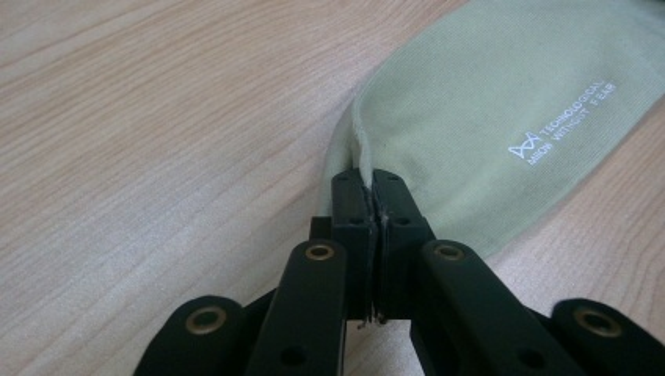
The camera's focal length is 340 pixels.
In three-dimensional space, how far apart are the sock at column 485, row 101 and the spot at pixel column 330, row 268? Give it in cm.
8.1

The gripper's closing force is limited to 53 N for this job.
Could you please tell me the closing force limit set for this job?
The closing force limit is 53 N.

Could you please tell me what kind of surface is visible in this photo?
A light wood-grain surface.

Depth estimate for the spot at pixel column 264, row 22, please. Give it in cm.
13.7

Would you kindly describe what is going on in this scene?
A black two-fingered gripper has its jaws closed at the rounded end of a pale green, sock-like piece of fabric. The fabric lies flat, extends towards the upper right, and has small white lettering and a logo printed on it.

How far away does the sock at column 485, row 101 sit from the point where this was shot? Give it in cm.
11.2

